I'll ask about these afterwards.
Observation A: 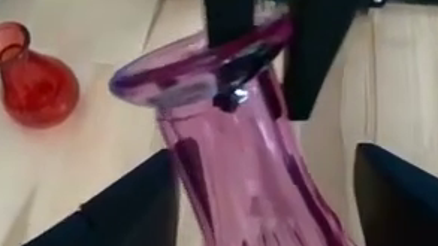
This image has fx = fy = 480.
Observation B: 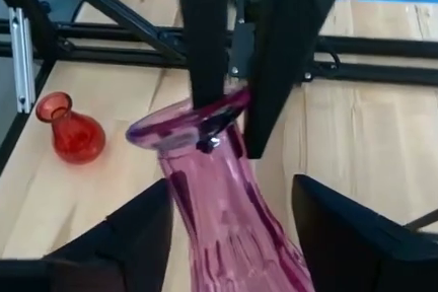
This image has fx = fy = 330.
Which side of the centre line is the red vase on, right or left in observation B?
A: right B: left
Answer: B
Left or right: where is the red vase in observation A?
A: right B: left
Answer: B
